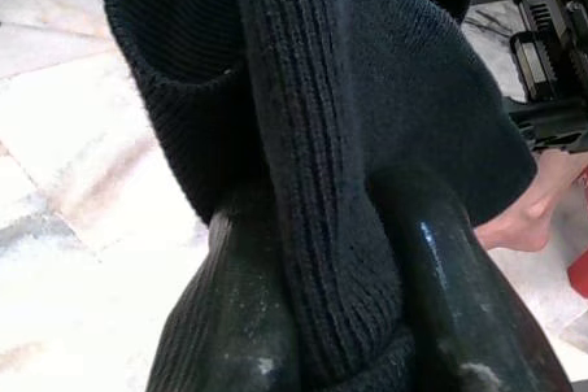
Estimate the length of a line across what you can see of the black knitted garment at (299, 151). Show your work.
Actual size ≈ 6.5 cm
Endpoints: (188, 199), (487, 72)
Apparent size = √((487 − 188)² + (199 − 72)²) = 325 px
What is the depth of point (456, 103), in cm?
10.8
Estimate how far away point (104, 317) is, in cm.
83.4
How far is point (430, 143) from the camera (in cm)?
10.8
